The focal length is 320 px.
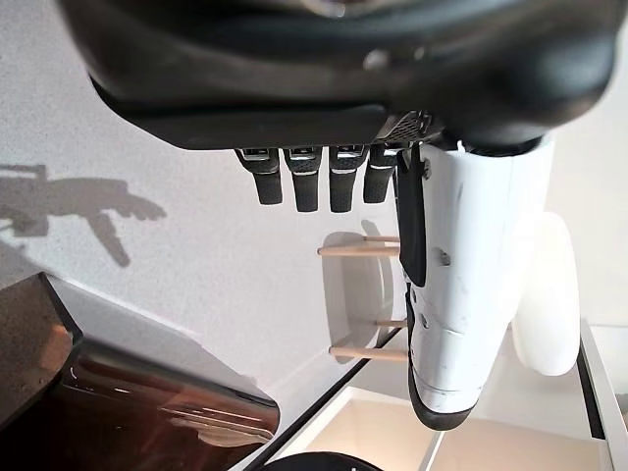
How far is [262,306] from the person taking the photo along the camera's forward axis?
854 mm

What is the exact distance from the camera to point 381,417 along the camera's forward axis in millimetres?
964

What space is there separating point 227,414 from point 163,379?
0.105 metres

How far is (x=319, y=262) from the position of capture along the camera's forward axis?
106.3cm

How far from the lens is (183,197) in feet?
2.294

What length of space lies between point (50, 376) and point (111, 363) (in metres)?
0.044

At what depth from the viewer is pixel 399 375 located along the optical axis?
106.3 cm

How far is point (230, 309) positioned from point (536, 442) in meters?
0.804

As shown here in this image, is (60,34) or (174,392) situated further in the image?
(60,34)

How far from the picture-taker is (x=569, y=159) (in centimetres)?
116.8

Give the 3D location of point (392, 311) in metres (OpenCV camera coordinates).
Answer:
(0.315, 0.368, 1.440)

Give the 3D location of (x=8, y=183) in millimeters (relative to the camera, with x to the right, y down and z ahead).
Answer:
(-479, -73, 480)

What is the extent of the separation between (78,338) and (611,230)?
1569 millimetres

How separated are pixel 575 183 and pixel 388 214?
0.711 m

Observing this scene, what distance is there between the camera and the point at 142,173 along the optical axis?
24.96 inches

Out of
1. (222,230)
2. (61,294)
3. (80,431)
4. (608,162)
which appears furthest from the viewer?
(608,162)

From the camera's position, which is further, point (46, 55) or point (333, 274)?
point (333, 274)

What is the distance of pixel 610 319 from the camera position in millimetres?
1269

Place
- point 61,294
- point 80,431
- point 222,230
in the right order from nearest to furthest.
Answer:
point 80,431
point 61,294
point 222,230

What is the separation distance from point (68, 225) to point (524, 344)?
108.4 cm

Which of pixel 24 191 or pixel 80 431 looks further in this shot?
pixel 24 191

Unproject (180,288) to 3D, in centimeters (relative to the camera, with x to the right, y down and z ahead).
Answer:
(-30.6, 12.5, 67.9)

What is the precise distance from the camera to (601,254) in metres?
1.215
